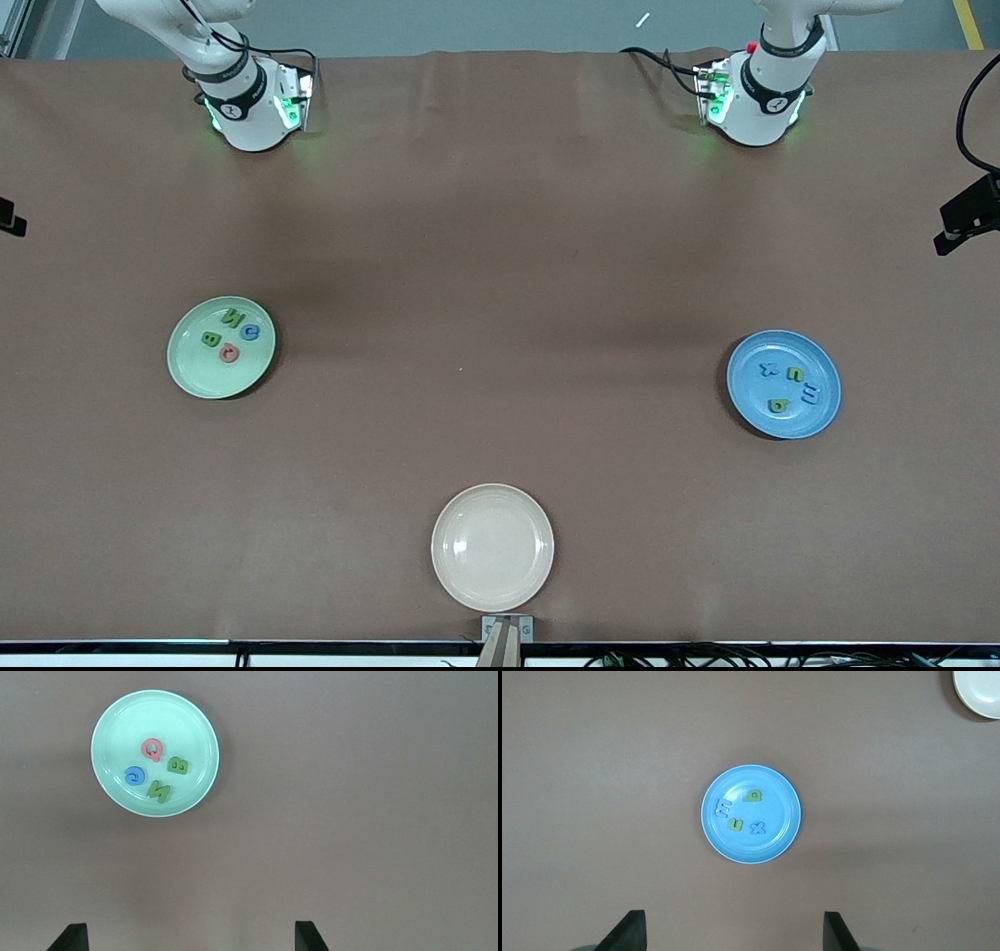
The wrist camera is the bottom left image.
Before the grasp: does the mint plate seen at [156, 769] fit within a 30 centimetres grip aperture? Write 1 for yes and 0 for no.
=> 1
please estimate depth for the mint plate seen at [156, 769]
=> 56.9 centimetres
